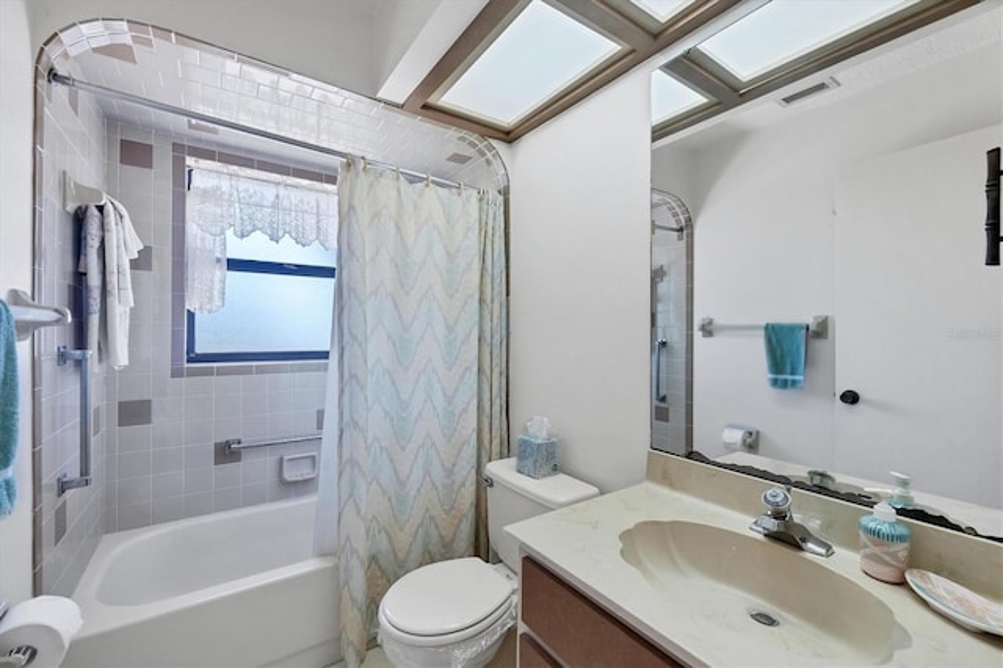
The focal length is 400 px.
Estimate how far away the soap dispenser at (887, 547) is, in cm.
82.6
